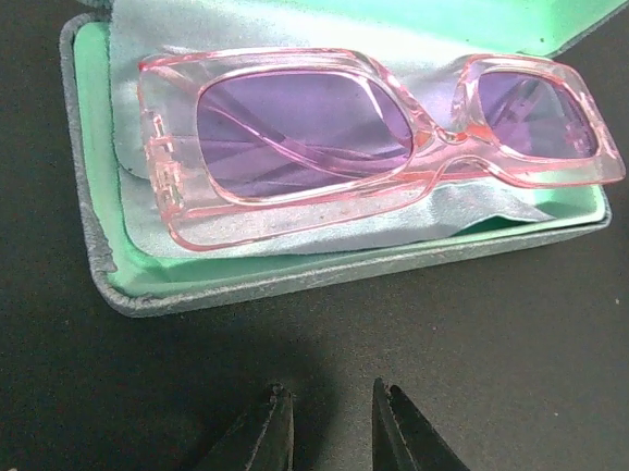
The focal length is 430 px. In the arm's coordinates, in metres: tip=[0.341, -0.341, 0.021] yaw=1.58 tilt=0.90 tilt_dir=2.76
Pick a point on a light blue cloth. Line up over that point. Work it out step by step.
Light blue cloth: pixel (133, 104)
Going straight down, the gripper lands at: (317, 407)
Offset right in the picture ≈ -0.051 m
Offset up in the picture ≈ 0.061 m
Picture right, in the arm's axes = (cos(yaw), sin(yaw)) = (cos(1.58), sin(1.58)) = (-0.009, 1.000)
Picture up, in the arm's axes = (-sin(yaw), cos(yaw)) = (-1.000, -0.009)
Move = offset right · picture right + offset up · picture up = -0.051 · (-0.009, 1.000) + 0.061 · (-1.000, -0.009) = (-0.061, -0.052) m
Goal = tip + move = (0.341, -0.341) + (-0.061, -0.052) = (0.280, -0.393) m
Distance to move = √((-0.061)² + (-0.052)²) = 0.080 m
Lined up before the move (within 0.02 m)? 0.080 ≥ 0.02, so no
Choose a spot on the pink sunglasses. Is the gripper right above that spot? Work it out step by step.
Pink sunglasses: pixel (298, 132)
Going straight down, the gripper lands at: (317, 407)
Offset right in the picture ≈ -0.016 m
Offset up in the picture ≈ 0.059 m
Picture right, in the arm's axes = (cos(yaw), sin(yaw)) = (cos(1.58), sin(1.58)) = (-0.009, 1.000)
Picture up, in the arm's axes = (-sin(yaw), cos(yaw)) = (-1.000, -0.009)
Move = offset right · picture right + offset up · picture up = -0.016 · (-0.009, 1.000) + 0.059 · (-1.000, -0.009) = (-0.059, -0.017) m
Goal = tip + move = (0.341, -0.341) + (-0.059, -0.017) = (0.282, -0.358) m
Distance to move = √((-0.059)² + (-0.017)²) = 0.061 m
Lined up (within 0.02 m)? 0.061 ≥ 0.02, so no
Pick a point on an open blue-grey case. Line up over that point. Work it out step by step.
Open blue-grey case: pixel (90, 212)
Going straight down, the gripper lands at: (317, 407)
Offset right in the picture ≈ -0.055 m
Offset up in the picture ≈ 0.035 m
Picture right, in the arm's axes = (cos(yaw), sin(yaw)) = (cos(1.58), sin(1.58)) = (-0.009, 1.000)
Picture up, in the arm's axes = (-sin(yaw), cos(yaw)) = (-1.000, -0.009)
Move = offset right · picture right + offset up · picture up = -0.055 · (-0.009, 1.000) + 0.035 · (-1.000, -0.009) = (-0.035, -0.055) m
Goal = tip + move = (0.341, -0.341) + (-0.035, -0.055) = (0.306, -0.396) m
Distance to move = √((-0.035)² + (-0.055)²) = 0.065 m
Lined up before the move (within 0.02 m)? 0.065 ≥ 0.02, so no
